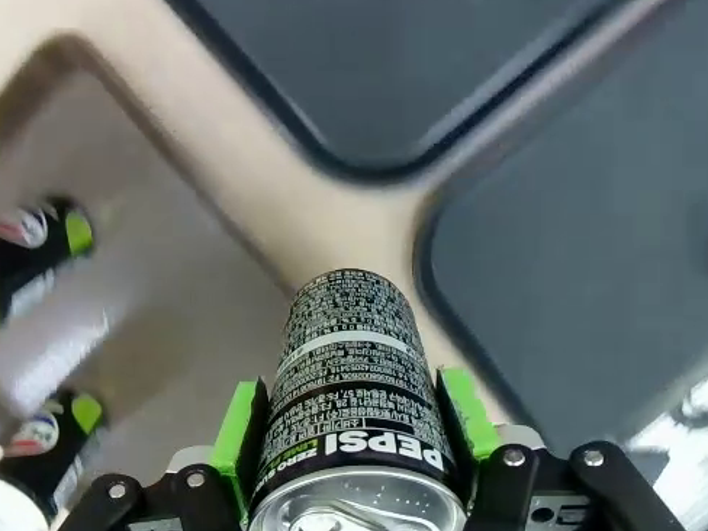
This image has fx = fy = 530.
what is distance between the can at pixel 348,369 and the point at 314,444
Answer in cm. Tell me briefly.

Roughly 2.8 cm in a straight line.

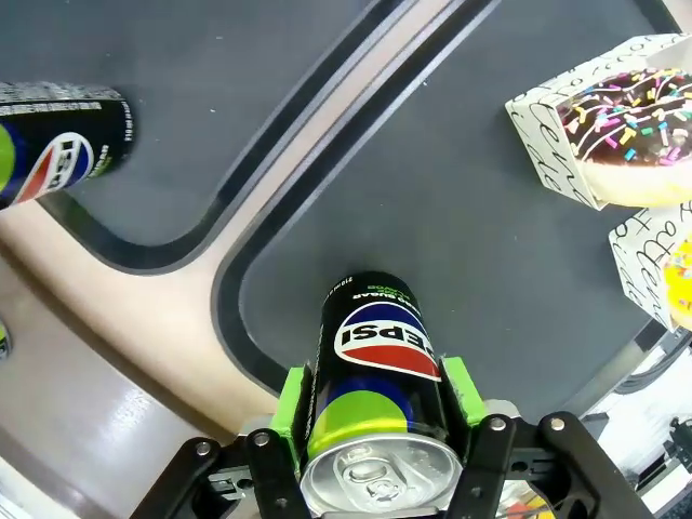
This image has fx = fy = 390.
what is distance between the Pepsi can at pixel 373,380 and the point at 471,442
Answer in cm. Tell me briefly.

Roughly 3.7 cm in a straight line.

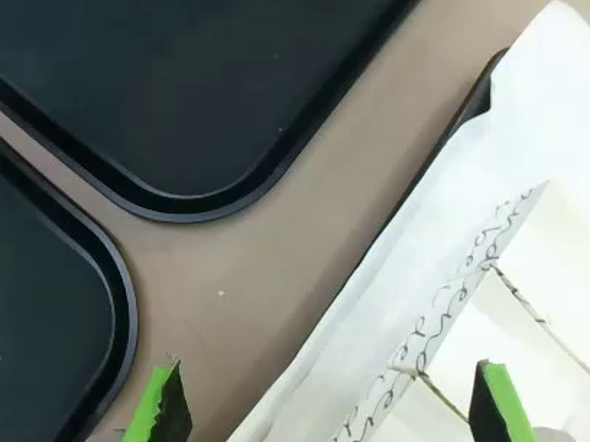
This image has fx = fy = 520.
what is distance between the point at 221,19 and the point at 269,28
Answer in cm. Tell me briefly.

Roughly 2.7 cm in a straight line.

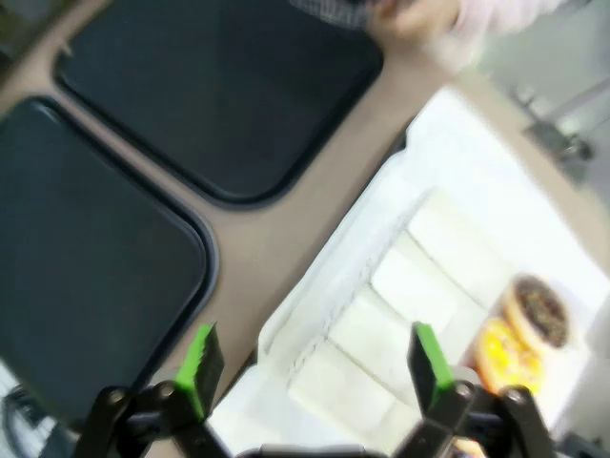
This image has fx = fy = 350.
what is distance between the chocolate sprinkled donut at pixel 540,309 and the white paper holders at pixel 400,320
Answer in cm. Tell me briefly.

Roughly 15.4 cm in a straight line.

